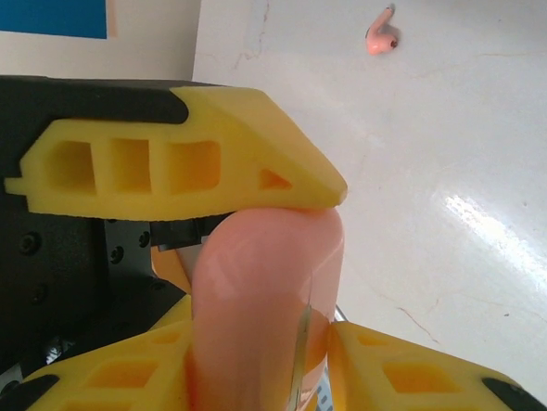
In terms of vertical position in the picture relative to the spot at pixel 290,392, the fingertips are further up.
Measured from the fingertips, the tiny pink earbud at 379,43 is 0.242 meters away.
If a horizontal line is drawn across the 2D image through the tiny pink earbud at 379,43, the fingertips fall below it.
